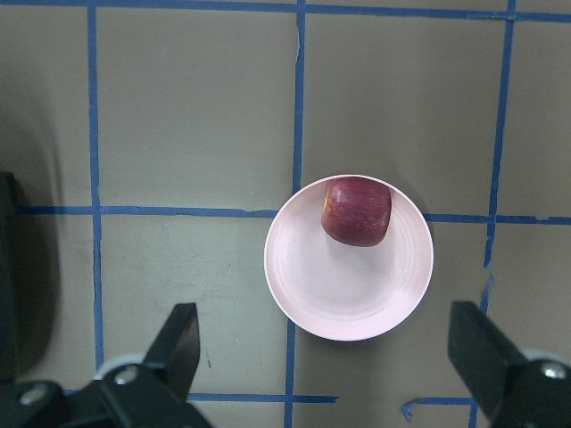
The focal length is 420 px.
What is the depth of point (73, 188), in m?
0.501
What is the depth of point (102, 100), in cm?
48.9
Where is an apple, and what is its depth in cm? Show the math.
Location: (355, 216)
Edge pixels: (350, 245), (363, 177)
Size in the image = √((363 - 350)² + (245 - 177)²) = 69 px
Actual size ≈ 7.3 cm
Depth = focal length · actual size / size in the image = 420 · 7.3 / 69 = 44.4 cm
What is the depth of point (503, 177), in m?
0.506
